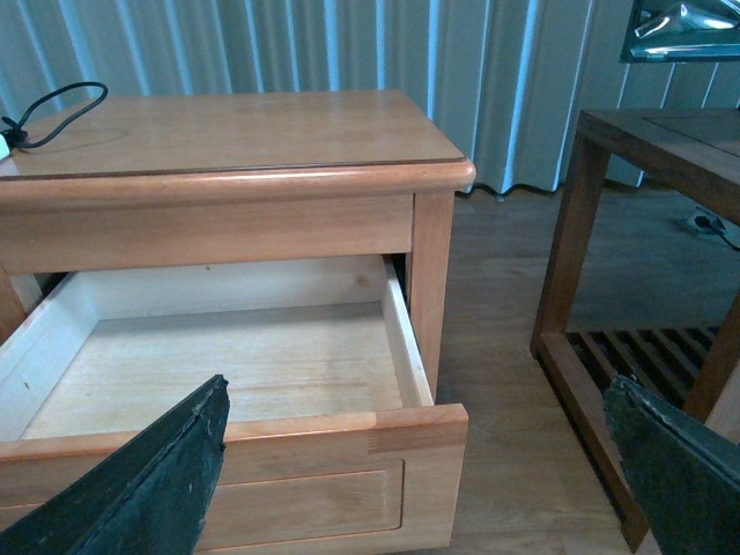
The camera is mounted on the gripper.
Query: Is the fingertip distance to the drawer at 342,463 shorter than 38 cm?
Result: Yes.
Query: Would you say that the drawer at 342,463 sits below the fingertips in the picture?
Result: Yes.
